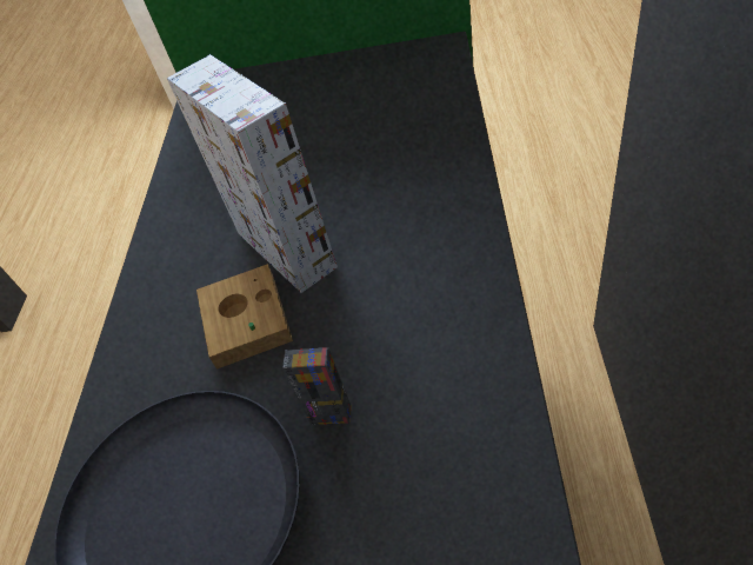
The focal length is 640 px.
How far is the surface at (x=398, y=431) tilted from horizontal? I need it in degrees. 0°.
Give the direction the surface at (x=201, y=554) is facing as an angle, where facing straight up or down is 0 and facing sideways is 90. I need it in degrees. 0°.
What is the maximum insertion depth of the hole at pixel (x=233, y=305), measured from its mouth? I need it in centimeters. 1.8 centimeters.
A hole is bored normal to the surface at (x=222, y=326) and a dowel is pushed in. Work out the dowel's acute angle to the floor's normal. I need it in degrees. 0°.
